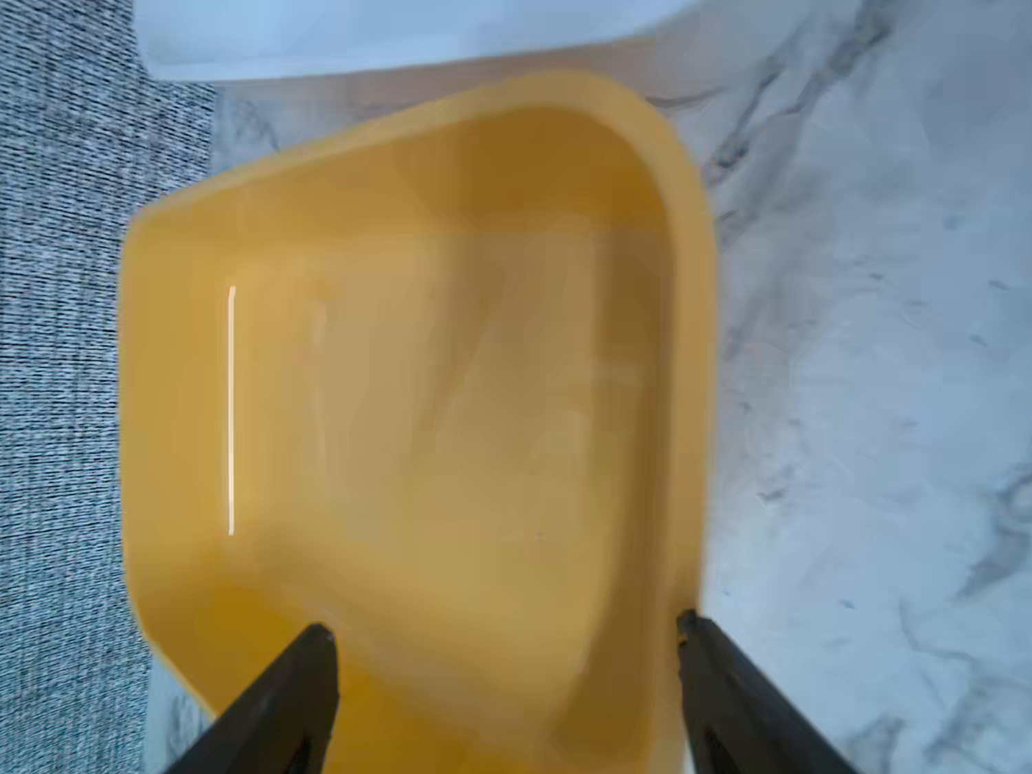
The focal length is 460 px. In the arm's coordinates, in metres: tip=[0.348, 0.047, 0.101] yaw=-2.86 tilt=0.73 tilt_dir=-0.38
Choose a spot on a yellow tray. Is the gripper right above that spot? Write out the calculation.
Yellow tray: pixel (434, 419)
Going straight down, the gripper lands at: (660, 527)
Error right in the picture ≈ -0.099 m
Error up in the picture ≈ 0.033 m
Picture right, in the arm's axes = (cos(yaw), sin(yaw)) = (cos(-2.86), sin(-2.86)) = (-0.961, -0.278)
Picture up, in the arm's axes = (-sin(yaw), cos(yaw)) = (0.278, -0.961)
Move = error right · picture right + error up · picture up = -0.099 · (-0.961, -0.278) + 0.033 · (0.278, -0.961) = (0.104, -0.004) m
New position = tip + move = (0.348, 0.047) + (0.104, -0.004) = (0.452, 0.043) m
Length of the move = √(0.104² + (-0.004)²) = 0.104 m
Lined up (within 0.02 m)? 0.104 ≥ 0.02, so no
